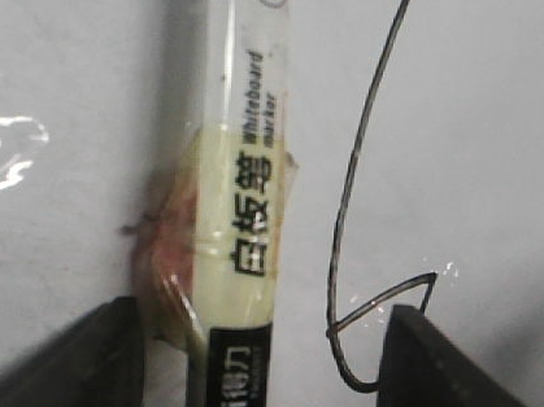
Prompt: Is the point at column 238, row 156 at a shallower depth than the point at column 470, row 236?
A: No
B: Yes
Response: B: Yes

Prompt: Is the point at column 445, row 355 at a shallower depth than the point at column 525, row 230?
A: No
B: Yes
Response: B: Yes

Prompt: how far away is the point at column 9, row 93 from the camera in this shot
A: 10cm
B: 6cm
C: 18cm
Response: A: 10cm

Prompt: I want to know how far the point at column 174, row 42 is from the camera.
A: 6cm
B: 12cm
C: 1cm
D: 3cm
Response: B: 12cm

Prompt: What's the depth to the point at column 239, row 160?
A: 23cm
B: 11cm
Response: B: 11cm

